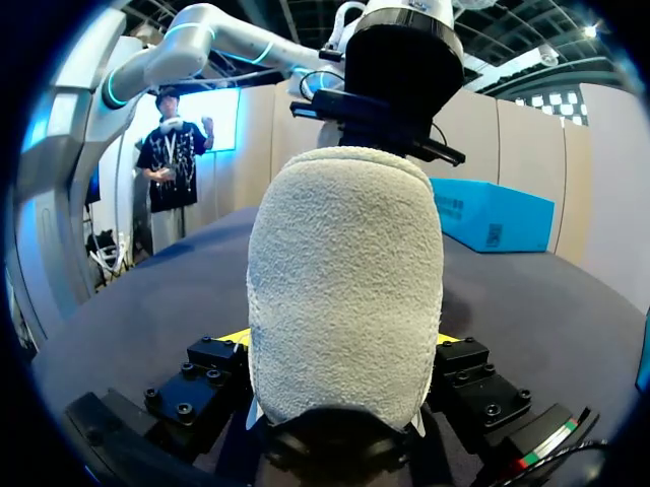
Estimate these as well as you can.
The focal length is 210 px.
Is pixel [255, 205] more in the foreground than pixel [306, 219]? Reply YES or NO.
NO
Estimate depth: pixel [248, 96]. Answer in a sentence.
From the lens, pixel [248, 96] is about 1510 millimeters away.
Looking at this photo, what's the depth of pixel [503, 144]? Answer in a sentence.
Pixel [503, 144] has a depth from the camera of 1347 millimeters.
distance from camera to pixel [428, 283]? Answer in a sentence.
As far as I can tell, pixel [428, 283] is 63 millimeters from the camera.
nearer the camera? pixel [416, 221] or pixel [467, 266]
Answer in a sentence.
In the depth comparison of pixel [416, 221] and pixel [467, 266], the closer one is pixel [416, 221].
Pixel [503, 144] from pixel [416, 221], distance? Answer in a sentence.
Taking depth into account, pixel [503, 144] and pixel [416, 221] are 2173 millimeters apart.
